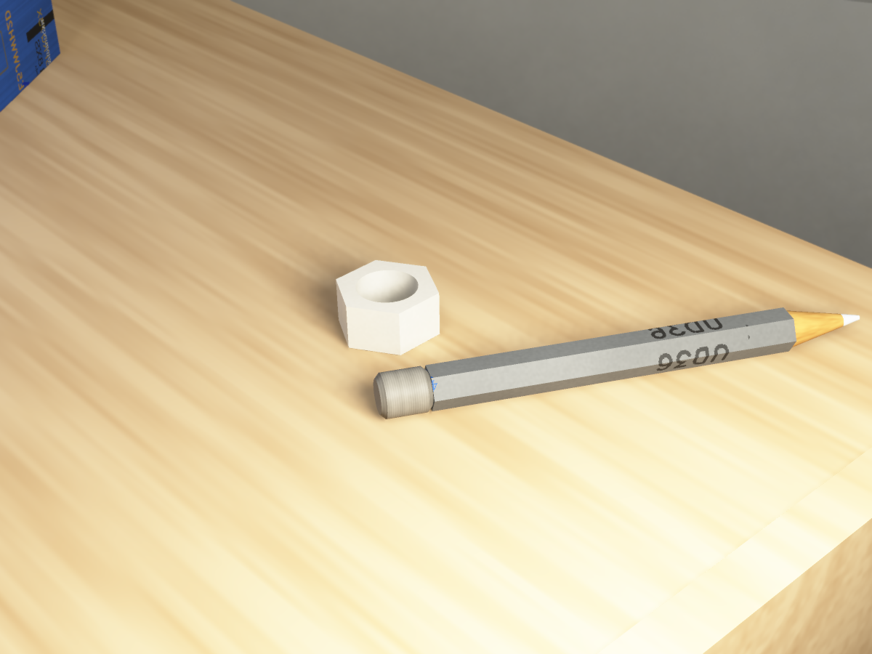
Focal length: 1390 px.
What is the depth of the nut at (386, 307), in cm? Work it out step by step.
Actual span ≈ 2.0 cm
Opposite edges: (338, 310), (438, 304)
Span in the image = sqrt((438 - 338)^2 + (310 - 304)^2) = 100 px
Depth = focal length * actual span / span in the image = 1390 * 2.0 / 100 = 27.8 cm
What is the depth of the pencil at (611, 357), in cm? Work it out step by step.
Actual span ≈ 10.1 cm
Opposite edges: (374, 397), (859, 316)
Span in the image = sqrt((859 - 374)^2 + (397 - 316)^2) = 492 px
Depth = focal length * actual span / span in the image = 1390 * 10.1 / 492 = 28.5 cm
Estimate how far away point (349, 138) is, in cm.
37.0
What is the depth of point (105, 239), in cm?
32.6
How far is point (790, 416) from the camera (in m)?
0.263
